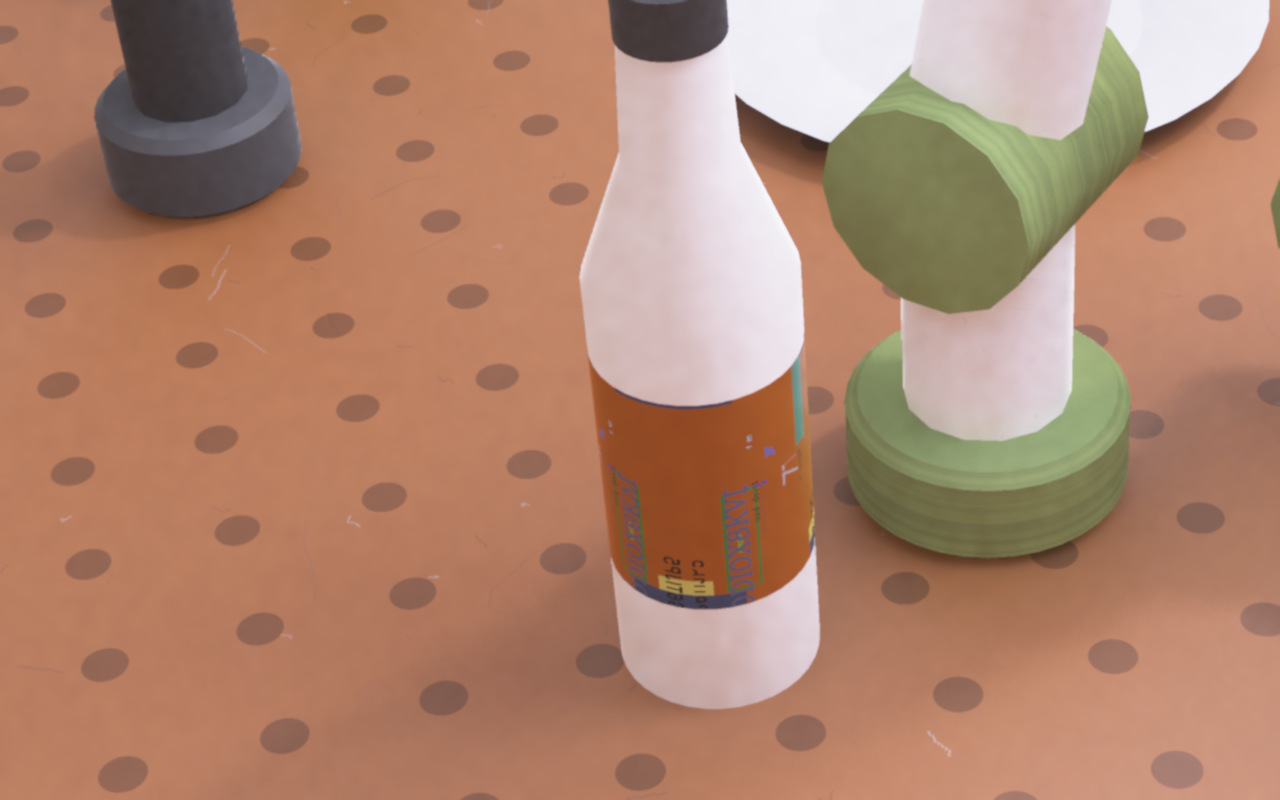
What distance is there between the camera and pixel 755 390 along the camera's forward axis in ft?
2.56

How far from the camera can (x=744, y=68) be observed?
3.579ft

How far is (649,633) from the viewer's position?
83.9cm

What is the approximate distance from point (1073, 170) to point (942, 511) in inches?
4.68

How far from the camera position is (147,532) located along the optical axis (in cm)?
93.0

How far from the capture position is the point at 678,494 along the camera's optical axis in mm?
797

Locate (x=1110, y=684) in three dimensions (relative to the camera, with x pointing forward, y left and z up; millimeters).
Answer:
(844, -137, -83)

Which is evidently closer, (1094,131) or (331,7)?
(1094,131)

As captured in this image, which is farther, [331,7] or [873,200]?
[331,7]

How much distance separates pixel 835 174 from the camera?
0.83 meters

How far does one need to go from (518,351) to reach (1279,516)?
0.26 meters

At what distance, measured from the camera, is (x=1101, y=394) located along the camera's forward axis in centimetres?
89.2

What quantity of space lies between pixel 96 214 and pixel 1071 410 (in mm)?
388

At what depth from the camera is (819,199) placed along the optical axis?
1044 mm

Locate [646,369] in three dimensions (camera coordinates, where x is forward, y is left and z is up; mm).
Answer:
(772, -2, 8)

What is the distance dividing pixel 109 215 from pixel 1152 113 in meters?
0.38

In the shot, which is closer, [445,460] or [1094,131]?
[1094,131]
